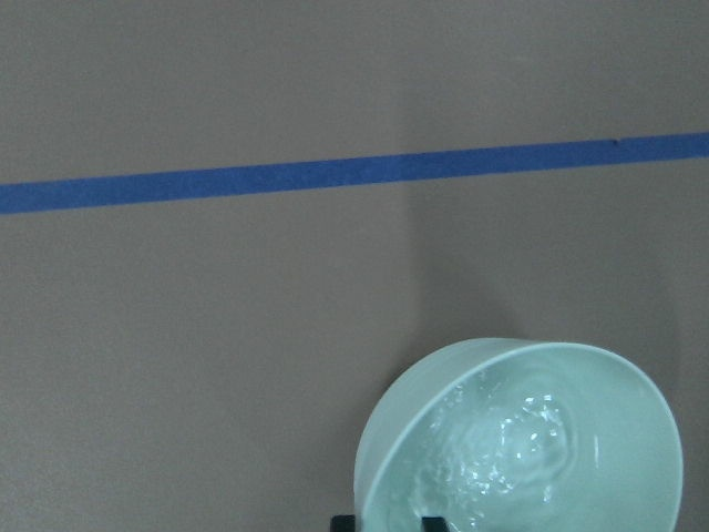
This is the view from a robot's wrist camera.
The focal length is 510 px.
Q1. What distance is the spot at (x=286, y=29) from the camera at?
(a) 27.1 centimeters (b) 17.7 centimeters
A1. b

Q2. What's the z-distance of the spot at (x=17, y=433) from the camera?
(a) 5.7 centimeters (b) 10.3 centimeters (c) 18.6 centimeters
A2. c

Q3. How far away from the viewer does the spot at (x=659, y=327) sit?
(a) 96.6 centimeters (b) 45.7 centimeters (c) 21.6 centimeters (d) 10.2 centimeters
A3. c

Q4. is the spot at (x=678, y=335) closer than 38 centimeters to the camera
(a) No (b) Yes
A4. b

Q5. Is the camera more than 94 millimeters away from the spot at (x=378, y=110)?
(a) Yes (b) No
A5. a

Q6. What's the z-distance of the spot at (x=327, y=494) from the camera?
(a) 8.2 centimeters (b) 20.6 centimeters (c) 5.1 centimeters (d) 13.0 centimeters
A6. b

